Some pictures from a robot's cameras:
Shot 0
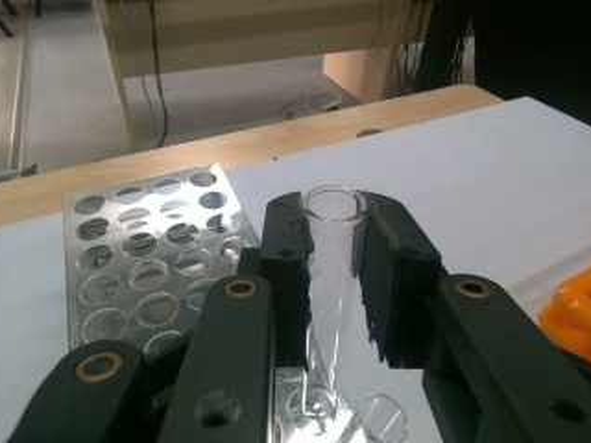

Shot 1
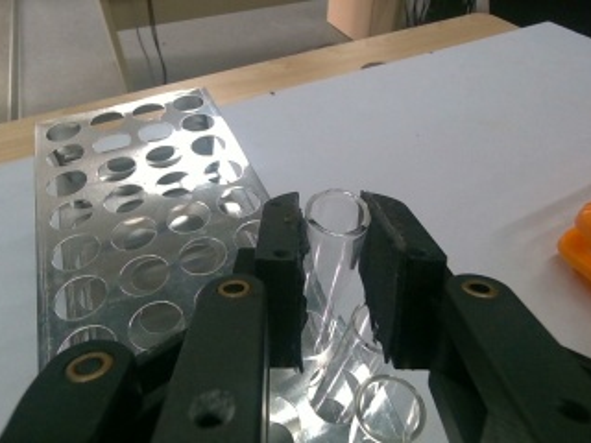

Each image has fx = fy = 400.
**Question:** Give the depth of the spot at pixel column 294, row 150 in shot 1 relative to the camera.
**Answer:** 329mm

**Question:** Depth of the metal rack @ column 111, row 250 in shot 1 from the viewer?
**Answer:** 164mm

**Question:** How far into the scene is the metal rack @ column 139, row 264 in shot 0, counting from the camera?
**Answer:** 208mm

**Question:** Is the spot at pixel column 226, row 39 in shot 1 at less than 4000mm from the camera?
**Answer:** Yes

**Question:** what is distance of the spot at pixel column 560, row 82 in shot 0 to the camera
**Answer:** 1114mm

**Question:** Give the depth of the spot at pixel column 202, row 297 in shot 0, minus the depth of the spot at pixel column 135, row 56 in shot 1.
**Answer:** -1437mm

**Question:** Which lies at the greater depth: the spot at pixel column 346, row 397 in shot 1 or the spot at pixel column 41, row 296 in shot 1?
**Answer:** The spot at pixel column 41, row 296 in shot 1

